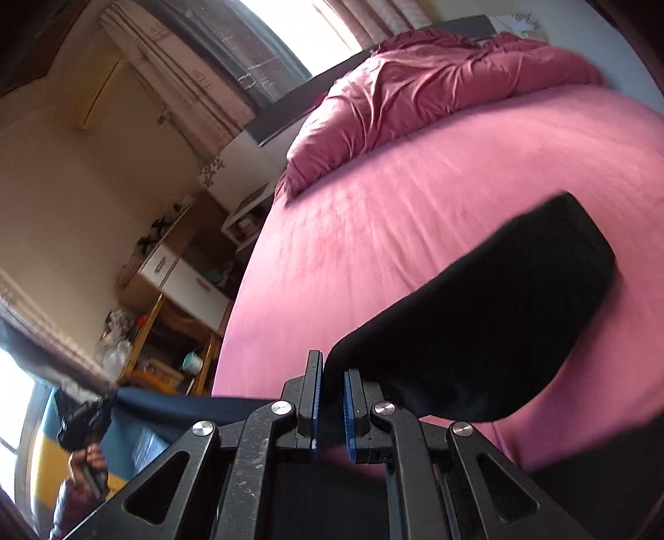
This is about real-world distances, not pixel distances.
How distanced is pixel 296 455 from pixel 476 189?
503mm

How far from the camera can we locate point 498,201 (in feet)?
1.148

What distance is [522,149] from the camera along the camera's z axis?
0.379 metres

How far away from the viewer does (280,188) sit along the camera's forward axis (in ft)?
4.069

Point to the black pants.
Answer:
(498,316)

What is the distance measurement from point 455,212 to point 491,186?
0.101 metres

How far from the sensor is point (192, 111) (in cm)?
122.5

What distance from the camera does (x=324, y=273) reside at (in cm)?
51.3

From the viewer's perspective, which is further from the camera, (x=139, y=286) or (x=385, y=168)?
(x=139, y=286)

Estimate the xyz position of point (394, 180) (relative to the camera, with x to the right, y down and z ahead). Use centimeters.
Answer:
(16.4, -27.7, 59.0)

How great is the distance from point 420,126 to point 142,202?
2.174 metres

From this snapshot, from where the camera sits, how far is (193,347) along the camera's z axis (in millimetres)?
1436

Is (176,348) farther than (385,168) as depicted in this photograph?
Yes

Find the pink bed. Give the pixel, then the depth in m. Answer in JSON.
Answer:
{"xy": [415, 200], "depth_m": 0.487}

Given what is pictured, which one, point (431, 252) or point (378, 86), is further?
point (378, 86)

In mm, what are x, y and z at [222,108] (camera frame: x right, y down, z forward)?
(-705, -1188, 1257)

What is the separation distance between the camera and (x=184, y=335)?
1377 millimetres

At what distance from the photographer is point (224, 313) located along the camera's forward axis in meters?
1.605

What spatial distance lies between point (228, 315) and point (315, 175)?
3.751ft
